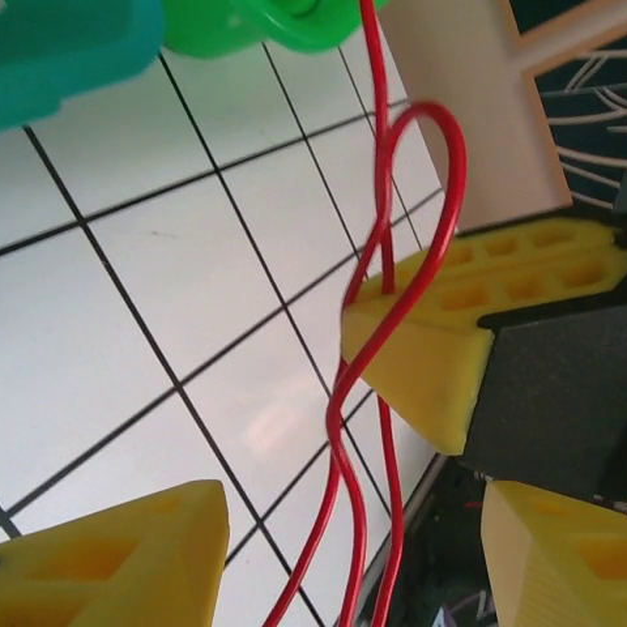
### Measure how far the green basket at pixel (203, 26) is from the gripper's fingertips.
The fingertips are 29 cm from the green basket at pixel (203, 26).

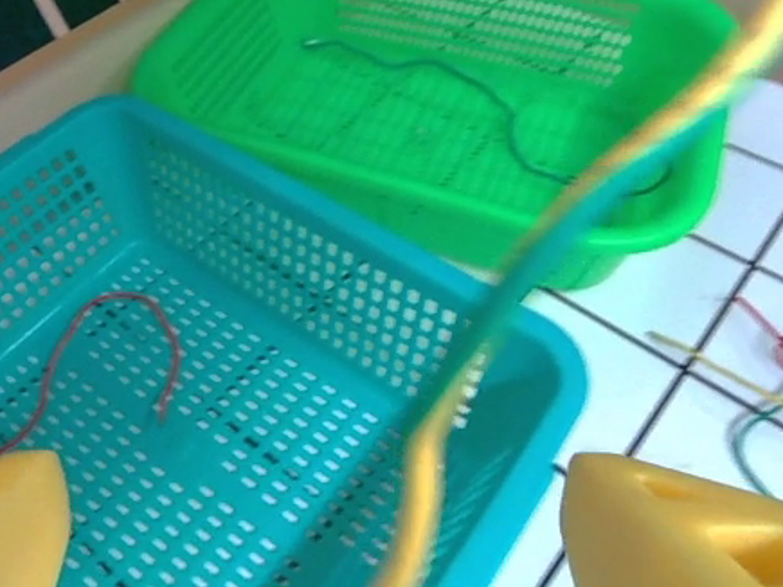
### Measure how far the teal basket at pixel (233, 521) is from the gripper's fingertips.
The fingertips are 31 cm from the teal basket at pixel (233, 521).

